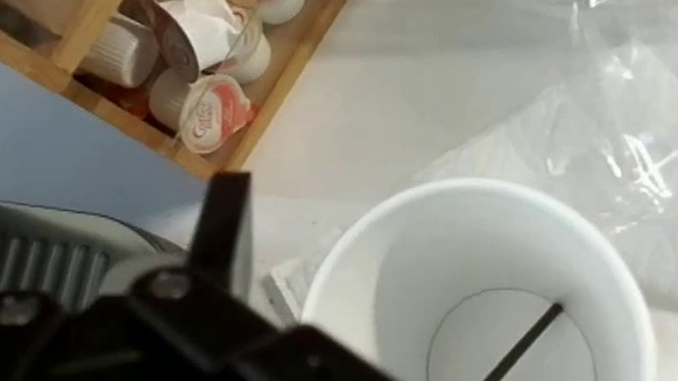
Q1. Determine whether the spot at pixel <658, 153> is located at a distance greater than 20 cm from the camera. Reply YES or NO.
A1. YES.

